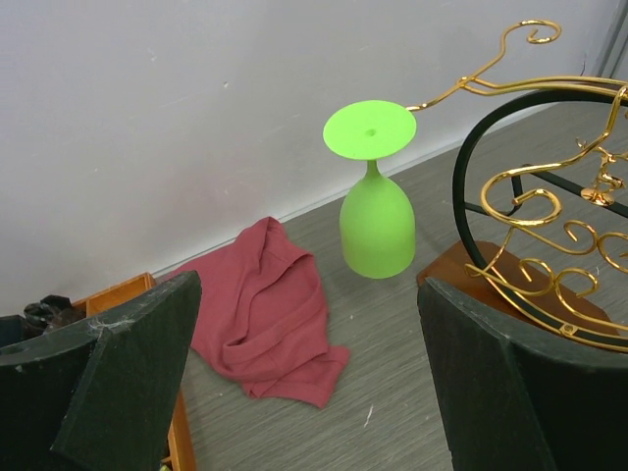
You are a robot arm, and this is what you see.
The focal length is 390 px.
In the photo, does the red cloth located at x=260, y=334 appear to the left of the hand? Yes.
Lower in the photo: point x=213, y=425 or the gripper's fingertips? Point x=213, y=425.
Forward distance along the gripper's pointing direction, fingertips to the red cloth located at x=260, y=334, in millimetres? Approx. 113 mm.
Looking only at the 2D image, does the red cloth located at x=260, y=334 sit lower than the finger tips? Yes.
